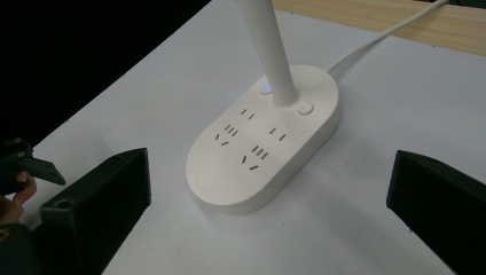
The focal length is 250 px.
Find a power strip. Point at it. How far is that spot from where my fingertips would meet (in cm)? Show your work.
Where the fingertips would meet: pixel (262, 151), depth ≈ 11.2 cm
Power strip: pixel (261, 140), depth ≈ 23.6 cm
Forward = object depth − fingertip depth = 23.6 − 11.2 = 12.4 cm
Right of the fingertips ≈ 0.9 cm
Down from the fingertips ≈ -0.4 cm
Distance = √(forward² + right² + down²) = √(12.4² + 0.9² + (-0.4)²) = 12.4 cm
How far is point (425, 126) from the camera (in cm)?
22.0
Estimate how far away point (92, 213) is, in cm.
6.3
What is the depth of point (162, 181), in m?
0.29
